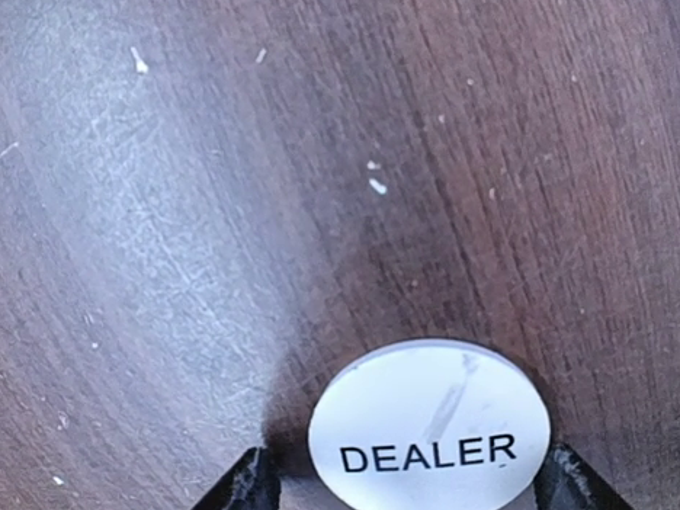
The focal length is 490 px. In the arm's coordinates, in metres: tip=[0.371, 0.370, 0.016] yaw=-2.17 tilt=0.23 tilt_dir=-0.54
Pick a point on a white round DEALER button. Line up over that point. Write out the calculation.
White round DEALER button: pixel (429, 433)
Spot straight below the gripper: (407, 472)
Offset right in the picture ≈ 0.004 m
Offset up in the picture ≈ 0.012 m
Picture right, in the arm's axes = (cos(yaw), sin(yaw)) = (cos(-2.17), sin(-2.17)) = (-0.564, -0.826)
Picture up, in the arm's axes = (-sin(yaw), cos(yaw)) = (0.826, -0.564)
Move = offset right · picture right + offset up · picture up = 0.004 · (-0.564, -0.826) + 0.012 · (0.826, -0.564) = (0.008, -0.010) m
Target = tip + move = (0.371, 0.370) + (0.008, -0.010) = (0.379, 0.360) m
Distance to move = √(0.008² + (-0.010)²) = 0.013 m
Lined up already (within 0.02 m)? 0.013 < 0.02, so yes
